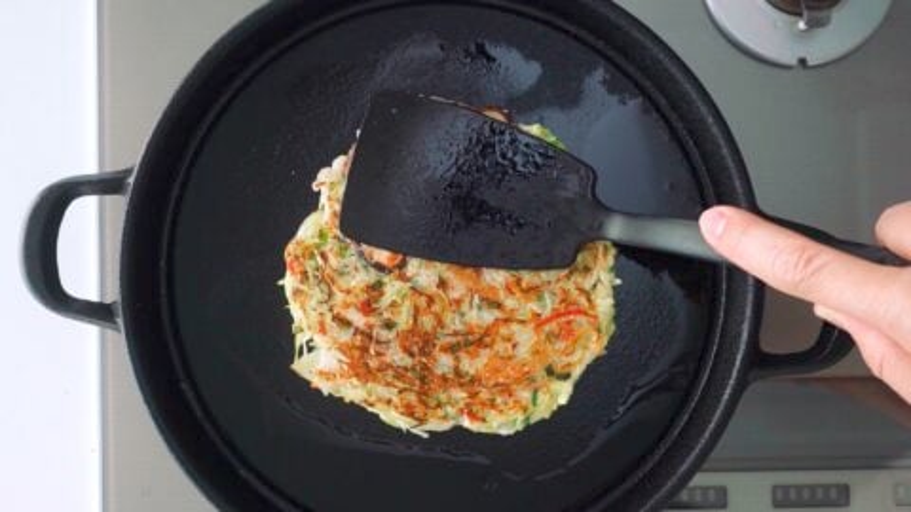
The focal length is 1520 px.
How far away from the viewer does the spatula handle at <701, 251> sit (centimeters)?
54.0 cm

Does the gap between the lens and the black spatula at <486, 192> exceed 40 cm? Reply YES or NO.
YES

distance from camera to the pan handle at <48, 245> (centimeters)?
58.7 cm

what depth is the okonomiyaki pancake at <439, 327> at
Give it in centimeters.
63.2 cm

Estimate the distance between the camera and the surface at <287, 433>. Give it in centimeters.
63.7 cm

